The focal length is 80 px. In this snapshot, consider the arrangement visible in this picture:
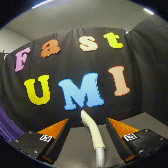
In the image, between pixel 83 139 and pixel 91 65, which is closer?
pixel 83 139

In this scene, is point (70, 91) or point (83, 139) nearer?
point (83, 139)

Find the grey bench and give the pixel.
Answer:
(76, 144)

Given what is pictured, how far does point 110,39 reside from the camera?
661mm

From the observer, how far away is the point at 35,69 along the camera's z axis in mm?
651

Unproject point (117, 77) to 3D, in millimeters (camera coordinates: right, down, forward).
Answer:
(305, -74, 645)

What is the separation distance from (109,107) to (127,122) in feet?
1.141

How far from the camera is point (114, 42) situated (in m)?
0.657

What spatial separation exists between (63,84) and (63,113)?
0.303 m

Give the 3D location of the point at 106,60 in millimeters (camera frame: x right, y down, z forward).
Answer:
(208, -256, 656)

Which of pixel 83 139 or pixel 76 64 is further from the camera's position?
pixel 76 64

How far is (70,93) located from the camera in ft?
2.072

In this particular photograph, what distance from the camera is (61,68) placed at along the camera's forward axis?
0.654 metres

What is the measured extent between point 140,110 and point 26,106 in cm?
121.1

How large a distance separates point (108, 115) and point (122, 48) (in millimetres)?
793

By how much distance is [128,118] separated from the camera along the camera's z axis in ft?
0.995

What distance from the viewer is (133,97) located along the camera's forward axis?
63.3cm

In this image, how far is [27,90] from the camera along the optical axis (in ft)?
2.048
